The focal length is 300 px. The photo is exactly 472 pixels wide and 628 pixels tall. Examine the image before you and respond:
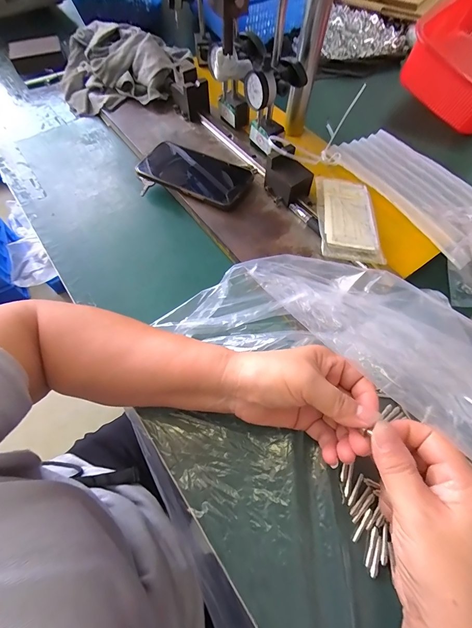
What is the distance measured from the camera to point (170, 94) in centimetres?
52.0

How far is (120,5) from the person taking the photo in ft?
2.07

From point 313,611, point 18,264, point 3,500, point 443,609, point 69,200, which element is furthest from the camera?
point 18,264

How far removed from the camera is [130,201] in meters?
0.45

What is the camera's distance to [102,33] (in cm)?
52.7

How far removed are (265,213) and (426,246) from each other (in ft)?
0.68

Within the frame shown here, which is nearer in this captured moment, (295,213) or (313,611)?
(313,611)

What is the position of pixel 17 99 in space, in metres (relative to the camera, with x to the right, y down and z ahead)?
(-0.429, -0.423, 0.594)

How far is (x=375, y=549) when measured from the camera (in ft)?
0.81

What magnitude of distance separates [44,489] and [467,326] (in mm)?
344

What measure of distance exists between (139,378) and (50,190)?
1.240ft

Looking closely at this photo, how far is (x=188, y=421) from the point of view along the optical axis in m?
0.30

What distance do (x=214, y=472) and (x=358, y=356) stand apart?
17.2 centimetres

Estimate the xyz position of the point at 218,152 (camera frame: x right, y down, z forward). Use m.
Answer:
(-0.027, -0.252, 0.470)

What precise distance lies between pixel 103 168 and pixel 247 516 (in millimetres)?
520

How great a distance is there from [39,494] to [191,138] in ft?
1.60

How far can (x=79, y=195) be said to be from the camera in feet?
1.50

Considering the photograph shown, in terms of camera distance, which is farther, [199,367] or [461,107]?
[461,107]

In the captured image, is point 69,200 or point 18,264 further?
point 18,264

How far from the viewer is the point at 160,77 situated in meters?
0.51

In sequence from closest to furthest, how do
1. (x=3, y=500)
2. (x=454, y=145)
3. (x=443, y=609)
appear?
1. (x=443, y=609)
2. (x=3, y=500)
3. (x=454, y=145)

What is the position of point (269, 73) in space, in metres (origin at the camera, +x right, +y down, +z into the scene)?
(0.038, -0.274, 0.343)

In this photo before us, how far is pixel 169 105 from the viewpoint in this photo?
1.726 feet
